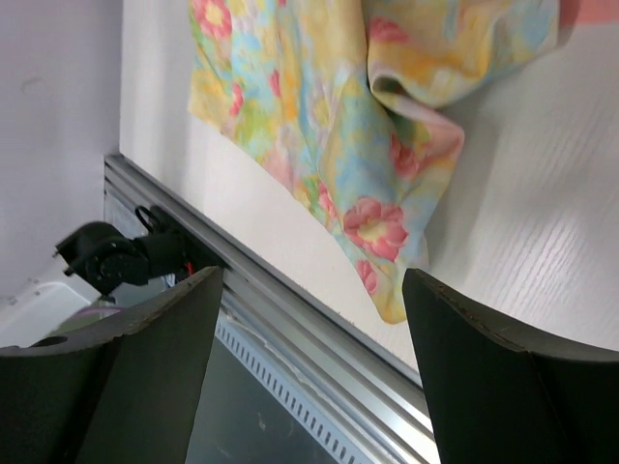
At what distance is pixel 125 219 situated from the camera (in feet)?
2.304

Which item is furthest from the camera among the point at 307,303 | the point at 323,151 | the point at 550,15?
the point at 307,303

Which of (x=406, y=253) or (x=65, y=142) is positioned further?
(x=65, y=142)

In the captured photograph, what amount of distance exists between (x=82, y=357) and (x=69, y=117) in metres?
0.738

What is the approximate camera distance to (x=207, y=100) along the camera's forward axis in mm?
442

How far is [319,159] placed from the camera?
0.276 metres

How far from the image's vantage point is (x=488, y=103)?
257mm

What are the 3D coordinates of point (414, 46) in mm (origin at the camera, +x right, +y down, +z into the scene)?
(59, -114, 224)

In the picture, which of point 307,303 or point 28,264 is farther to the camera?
point 28,264

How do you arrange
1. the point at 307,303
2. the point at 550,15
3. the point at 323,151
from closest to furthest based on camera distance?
1. the point at 550,15
2. the point at 323,151
3. the point at 307,303

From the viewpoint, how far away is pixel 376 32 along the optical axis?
22.9cm

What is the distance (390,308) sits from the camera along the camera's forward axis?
0.292 m

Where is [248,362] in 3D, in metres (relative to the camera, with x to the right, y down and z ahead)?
(-0.089, 0.164, 0.504)

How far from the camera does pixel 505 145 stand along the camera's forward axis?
0.254 metres

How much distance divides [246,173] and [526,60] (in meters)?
0.303

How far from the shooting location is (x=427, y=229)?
30.3cm

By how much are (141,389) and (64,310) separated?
450mm

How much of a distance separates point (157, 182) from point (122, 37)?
0.243 m

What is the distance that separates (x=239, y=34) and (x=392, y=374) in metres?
0.359

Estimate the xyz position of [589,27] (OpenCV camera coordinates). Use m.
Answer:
(0.156, -0.120, 0.214)

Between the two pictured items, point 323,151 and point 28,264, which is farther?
point 28,264

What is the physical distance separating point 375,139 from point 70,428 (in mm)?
216

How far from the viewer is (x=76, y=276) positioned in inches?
17.39
